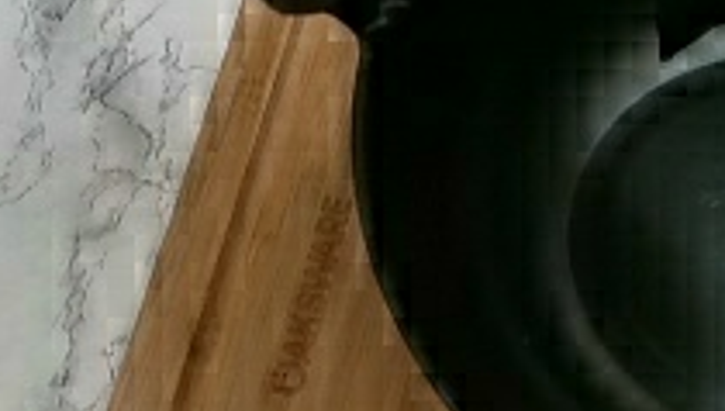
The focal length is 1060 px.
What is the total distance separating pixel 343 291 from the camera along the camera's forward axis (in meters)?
0.247

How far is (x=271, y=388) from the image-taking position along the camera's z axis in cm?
24.0

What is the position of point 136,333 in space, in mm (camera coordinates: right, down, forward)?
(-54, 30, 251)

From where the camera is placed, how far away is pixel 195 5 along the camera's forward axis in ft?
1.010

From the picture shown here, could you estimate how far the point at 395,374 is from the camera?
237 millimetres

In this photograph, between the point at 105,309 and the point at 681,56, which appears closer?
the point at 681,56

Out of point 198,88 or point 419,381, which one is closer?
point 419,381

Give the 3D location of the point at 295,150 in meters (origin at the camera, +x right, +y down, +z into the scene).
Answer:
(-0.017, -0.014, 0.263)

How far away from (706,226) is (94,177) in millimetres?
159

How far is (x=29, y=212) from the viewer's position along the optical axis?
29.1cm

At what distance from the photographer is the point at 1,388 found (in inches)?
10.73

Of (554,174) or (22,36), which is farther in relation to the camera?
(22,36)

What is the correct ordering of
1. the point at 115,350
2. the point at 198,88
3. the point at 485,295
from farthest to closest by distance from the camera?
the point at 198,88 → the point at 115,350 → the point at 485,295

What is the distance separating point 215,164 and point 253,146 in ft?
0.034

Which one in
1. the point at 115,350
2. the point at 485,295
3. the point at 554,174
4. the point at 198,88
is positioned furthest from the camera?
the point at 198,88

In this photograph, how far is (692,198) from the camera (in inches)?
9.51

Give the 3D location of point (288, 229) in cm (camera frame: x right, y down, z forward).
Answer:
(-1.8, 0.6, 25.5)

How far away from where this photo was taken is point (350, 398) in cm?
23.7

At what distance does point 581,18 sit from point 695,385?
8.3cm

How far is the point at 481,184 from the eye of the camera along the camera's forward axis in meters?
0.228

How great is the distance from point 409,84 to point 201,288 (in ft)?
0.262

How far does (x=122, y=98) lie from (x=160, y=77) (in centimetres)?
1.2

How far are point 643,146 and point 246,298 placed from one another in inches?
3.87
